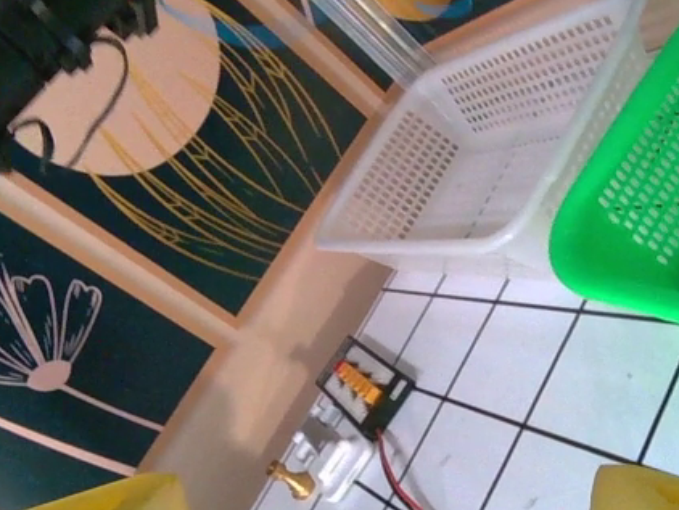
Find the depth of the spot at 433,150.
Options: 30.7 in | 18.9 in | 11.7 in
30.7 in

How far is the spot at 515,82 from me, looking through this camera?
Options: 26.4 in | 16.2 in
26.4 in

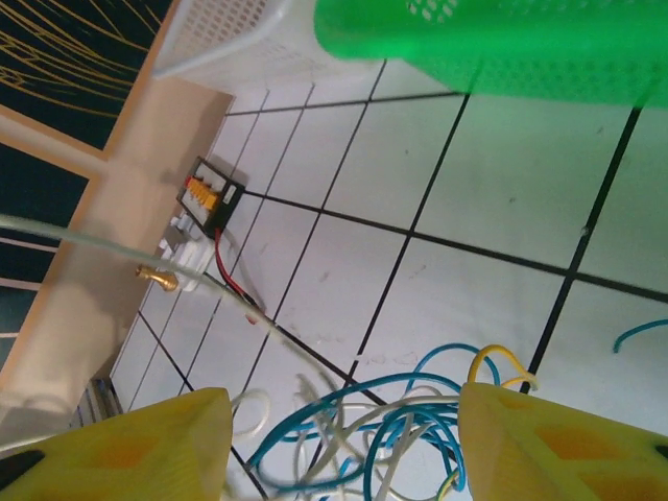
Find the depth of the spot at 406,354.
Options: 15.2 in | 9.3 in
9.3 in

How far is the spot at 499,409 from me, looking through this camera?
Options: 4.2 in | 2.9 in | 6.0 in | 2.1 in
2.9 in

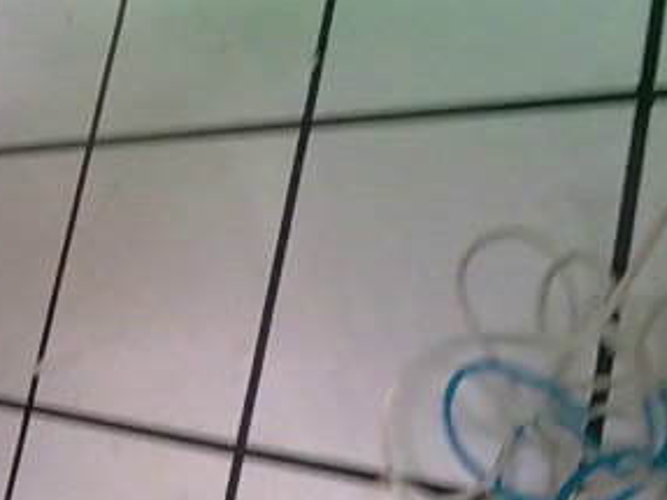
Find the depth of the spot at 375,394.
Options: 5.0 in | 9.5 in
9.5 in

How far is the spot at 505,287 from me, looking through this camera?
Options: 4.4 in | 9.1 in
9.1 in

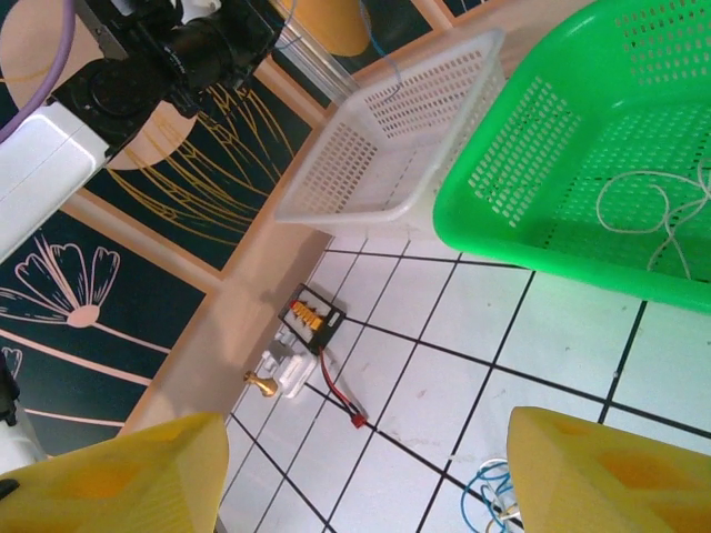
Find the depth of the spot at 184,492.
Options: 5.9 in | 2.9 in
2.9 in

How far is the spot at 341,424 from me, looking through this camera?
Options: 19.1 in | 45.8 in | 29.6 in
19.1 in

